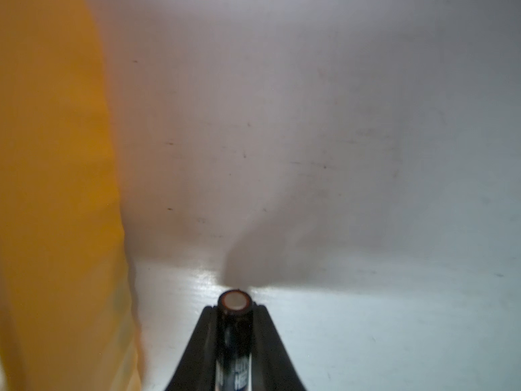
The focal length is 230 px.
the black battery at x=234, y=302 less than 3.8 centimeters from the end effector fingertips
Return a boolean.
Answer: True
